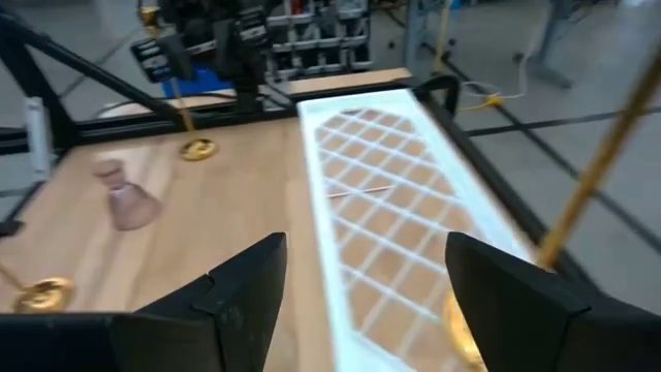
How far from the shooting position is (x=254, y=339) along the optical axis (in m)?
0.08

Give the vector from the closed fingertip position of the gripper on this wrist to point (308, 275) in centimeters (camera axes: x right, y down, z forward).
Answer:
(-4.0, 8.8, 29.8)

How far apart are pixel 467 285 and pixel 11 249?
0.62 m

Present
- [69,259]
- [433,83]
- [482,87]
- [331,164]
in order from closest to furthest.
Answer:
[331,164] < [69,259] < [433,83] < [482,87]

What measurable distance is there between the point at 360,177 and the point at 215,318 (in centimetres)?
26.4

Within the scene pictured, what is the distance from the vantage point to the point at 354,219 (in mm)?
277

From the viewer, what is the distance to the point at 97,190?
1.835 feet

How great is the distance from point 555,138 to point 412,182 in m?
2.20

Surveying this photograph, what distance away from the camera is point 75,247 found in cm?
46.4

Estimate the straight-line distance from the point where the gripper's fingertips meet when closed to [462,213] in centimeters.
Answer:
18.9

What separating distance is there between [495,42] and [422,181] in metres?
3.62

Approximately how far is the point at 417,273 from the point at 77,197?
0.58 meters

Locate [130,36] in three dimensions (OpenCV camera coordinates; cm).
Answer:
(-232.2, -174.0, 380.9)

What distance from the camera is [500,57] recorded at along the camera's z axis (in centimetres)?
299.6

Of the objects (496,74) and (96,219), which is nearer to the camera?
(96,219)

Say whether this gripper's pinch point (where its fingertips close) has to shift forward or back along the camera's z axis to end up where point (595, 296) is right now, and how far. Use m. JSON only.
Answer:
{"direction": "back", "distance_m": 0.046}

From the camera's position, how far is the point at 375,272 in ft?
0.77

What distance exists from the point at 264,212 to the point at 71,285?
0.842 ft

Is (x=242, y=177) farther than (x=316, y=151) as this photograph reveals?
Yes

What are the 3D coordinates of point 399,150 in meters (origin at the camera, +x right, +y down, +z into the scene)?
(0.069, -0.039, 0.346)

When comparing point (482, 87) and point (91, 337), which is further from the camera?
point (482, 87)

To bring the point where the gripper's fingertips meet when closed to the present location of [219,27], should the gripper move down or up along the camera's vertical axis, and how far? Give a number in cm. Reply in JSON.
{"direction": "up", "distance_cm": 23.2}

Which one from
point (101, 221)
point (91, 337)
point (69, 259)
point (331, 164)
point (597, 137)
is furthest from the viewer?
point (597, 137)

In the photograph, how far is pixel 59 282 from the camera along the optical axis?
1.357 ft

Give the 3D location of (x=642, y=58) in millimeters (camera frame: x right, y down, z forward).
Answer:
(2638, -1098, 2813)

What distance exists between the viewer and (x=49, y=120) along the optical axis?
24.48 inches

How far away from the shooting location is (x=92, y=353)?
36 millimetres
